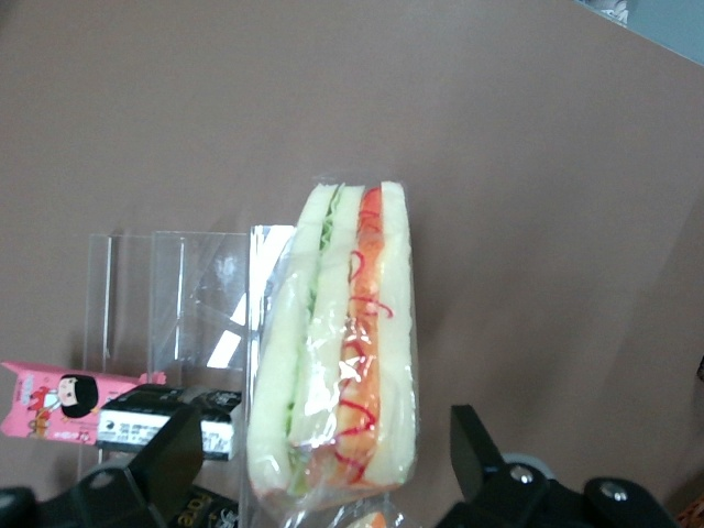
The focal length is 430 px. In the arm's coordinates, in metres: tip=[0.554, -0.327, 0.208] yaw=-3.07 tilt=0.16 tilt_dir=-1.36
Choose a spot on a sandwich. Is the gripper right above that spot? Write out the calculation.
Sandwich: at (337, 353)
Where the gripper would land: (330, 410)
Error right in the picture: about 0.004 m
Error up in the picture: about 0.024 m
Picture right, in the arm's axes = (cos(yaw), sin(yaw)) = (cos(-3.07), sin(-3.07)) = (-0.997, -0.072)
Picture up, in the arm's axes = (-sin(yaw), cos(yaw)) = (0.072, -0.997)
Move = error right * picture right + error up * picture up = 0.004 * (-0.997, -0.072) + 0.024 * (0.072, -0.997) = (-0.002, -0.024) m
Target = tip + move = (0.554, -0.327) + (-0.002, -0.024) = (0.552, -0.351) m
Distance to move = sqrt((-0.002)^2 + (-0.024)^2) = 0.024 m
Lined up (within 0.02 m)? 0.024 >= 0.02, so no
